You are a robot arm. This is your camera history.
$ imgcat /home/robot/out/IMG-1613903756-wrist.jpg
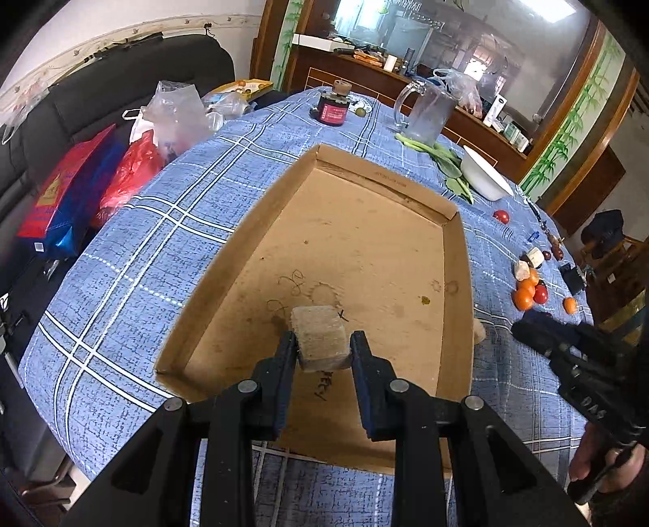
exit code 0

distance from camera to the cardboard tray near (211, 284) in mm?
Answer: Looks like 161 mm.
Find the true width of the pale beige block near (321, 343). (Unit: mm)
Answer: I'd say 22 mm.
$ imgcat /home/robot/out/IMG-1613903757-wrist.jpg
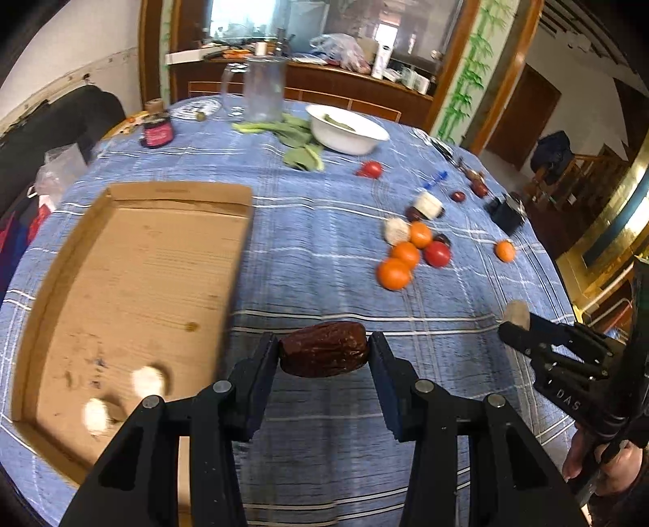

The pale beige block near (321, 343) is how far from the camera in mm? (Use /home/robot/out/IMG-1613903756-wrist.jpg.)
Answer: That's 107 mm.
